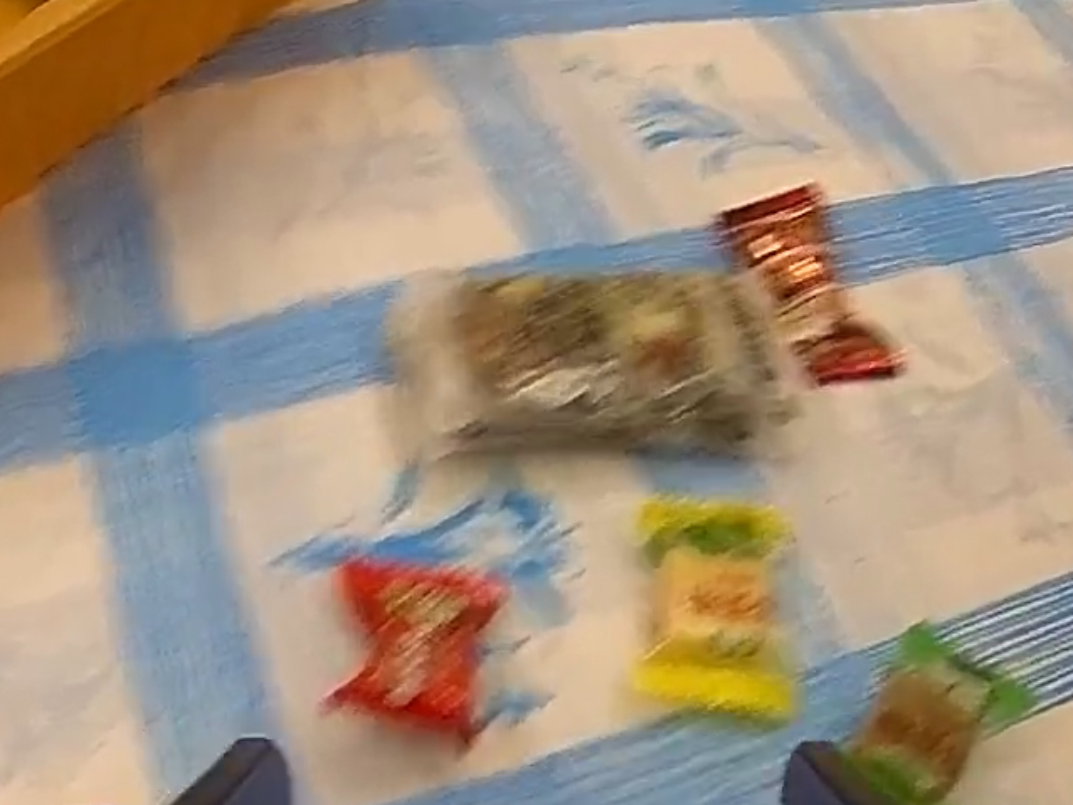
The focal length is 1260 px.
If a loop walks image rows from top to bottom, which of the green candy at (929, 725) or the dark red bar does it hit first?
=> the dark red bar
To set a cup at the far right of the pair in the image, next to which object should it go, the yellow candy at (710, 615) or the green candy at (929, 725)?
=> the green candy
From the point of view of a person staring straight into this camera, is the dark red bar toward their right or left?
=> left
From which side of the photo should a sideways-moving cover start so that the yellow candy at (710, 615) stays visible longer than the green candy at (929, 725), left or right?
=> right
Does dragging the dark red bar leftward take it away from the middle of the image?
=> no
